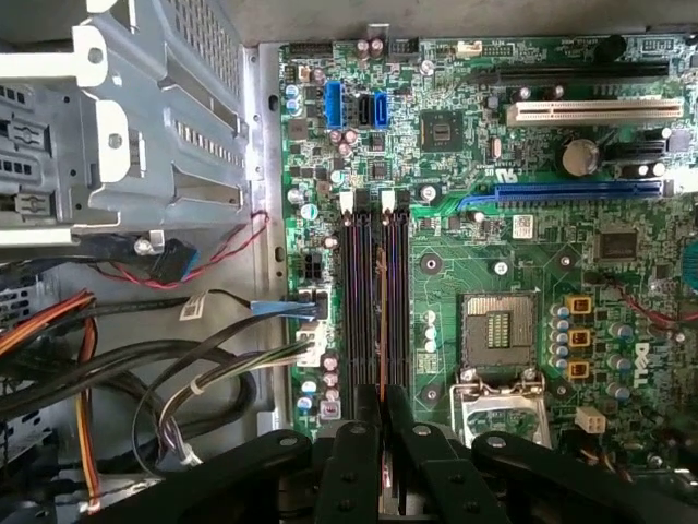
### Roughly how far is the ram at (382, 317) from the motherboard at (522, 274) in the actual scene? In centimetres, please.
8.3 cm

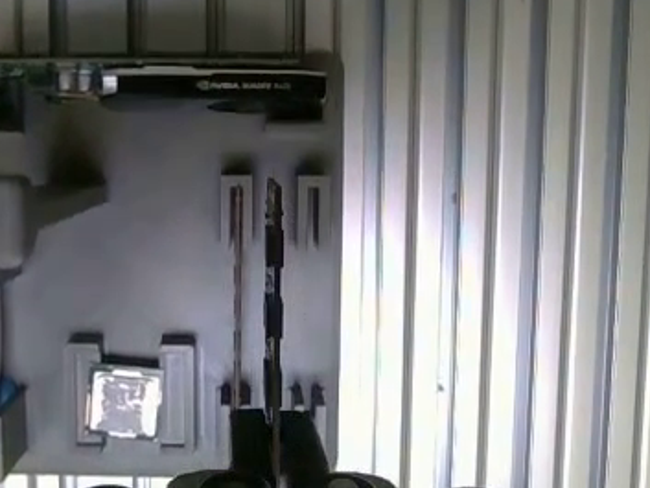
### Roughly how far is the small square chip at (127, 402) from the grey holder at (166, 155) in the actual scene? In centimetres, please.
12.3 cm

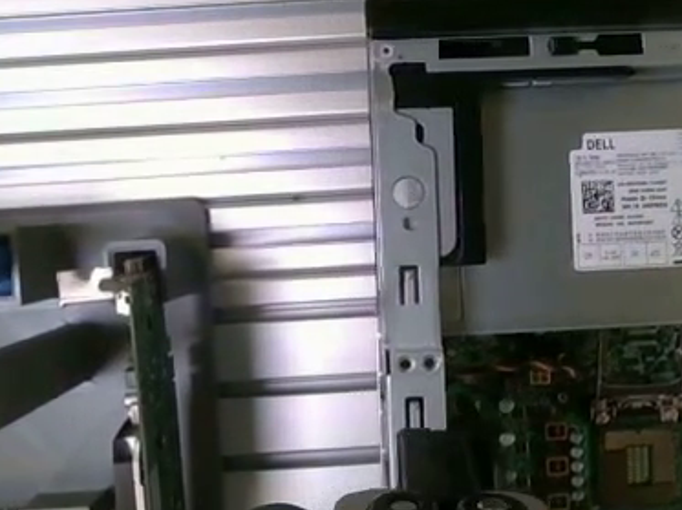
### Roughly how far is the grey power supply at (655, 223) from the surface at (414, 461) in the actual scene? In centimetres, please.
12.1 cm

